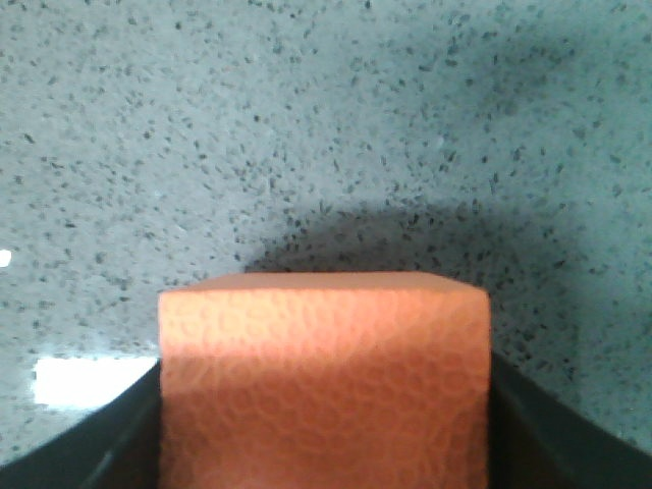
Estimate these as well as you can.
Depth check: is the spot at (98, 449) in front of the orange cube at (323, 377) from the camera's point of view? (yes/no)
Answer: yes
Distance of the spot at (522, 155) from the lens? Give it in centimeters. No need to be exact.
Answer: 15 centimeters
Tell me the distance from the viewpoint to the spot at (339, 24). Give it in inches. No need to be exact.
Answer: 6 inches
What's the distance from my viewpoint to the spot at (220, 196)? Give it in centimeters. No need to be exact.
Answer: 16 centimeters
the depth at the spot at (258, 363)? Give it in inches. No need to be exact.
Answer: 4 inches
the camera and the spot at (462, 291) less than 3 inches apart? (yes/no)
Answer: no
